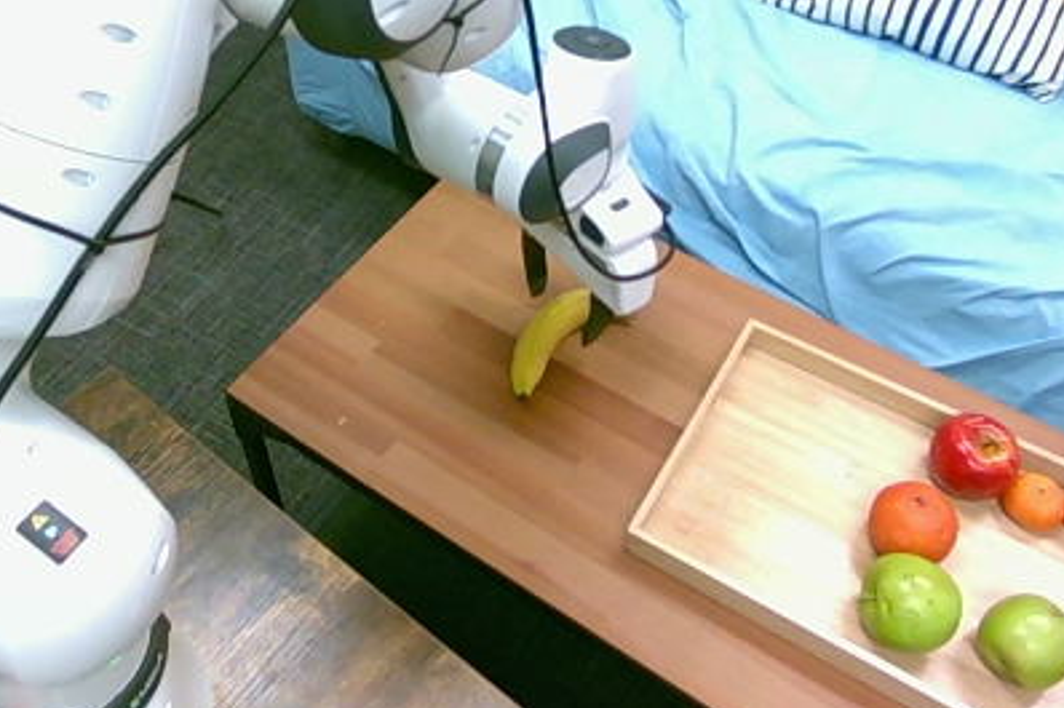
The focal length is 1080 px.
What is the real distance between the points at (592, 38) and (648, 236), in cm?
19.6
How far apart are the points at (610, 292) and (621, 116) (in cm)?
18.4
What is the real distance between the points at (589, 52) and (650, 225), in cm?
18.0
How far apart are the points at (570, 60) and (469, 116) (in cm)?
9.6
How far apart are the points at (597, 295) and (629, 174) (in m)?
0.132
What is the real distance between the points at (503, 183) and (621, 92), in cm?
13.1
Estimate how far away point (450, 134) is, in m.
0.900
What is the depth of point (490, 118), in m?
0.889
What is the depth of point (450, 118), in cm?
90.1
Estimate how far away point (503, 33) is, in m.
0.672
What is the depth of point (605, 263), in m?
1.014
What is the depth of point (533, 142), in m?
0.868
